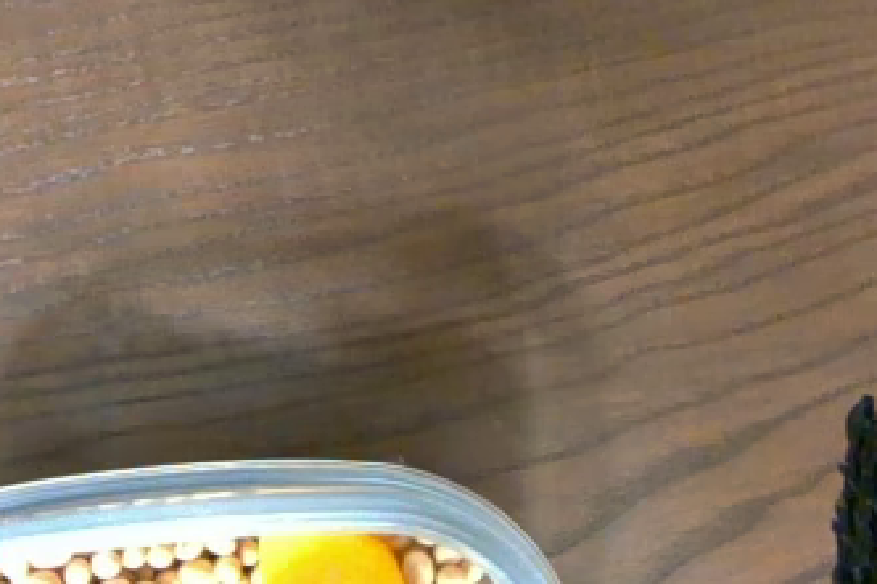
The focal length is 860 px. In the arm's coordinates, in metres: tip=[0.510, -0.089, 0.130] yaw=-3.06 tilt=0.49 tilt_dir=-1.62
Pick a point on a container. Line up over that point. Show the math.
Container: at (244, 498)
Going straight down, the gripper lands at: (353, 372)
Gap right in the picture ≈ -0.022 m
Gap up in the picture ≈ -0.015 m
Picture right, in the arm's axes = (cos(yaw), sin(yaw)) = (cos(-3.06), sin(-3.06)) = (-0.997, -0.082)
Picture up, in the arm's axes = (-sin(yaw), cos(yaw)) = (0.082, -0.997)
Move = gap right · picture right + gap up · picture up = -0.022 · (-0.997, -0.082) + (-0.015) · (0.082, -0.997) = (0.021, 0.017) m
New position = tip + move = (0.510, -0.089) + (0.021, 0.017) = (0.531, -0.072) m
Distance to move = √(0.021² + 0.017²) = 0.027 m
Already lined up (within 0.02 m)? 0.027 ≥ 0.02, so no
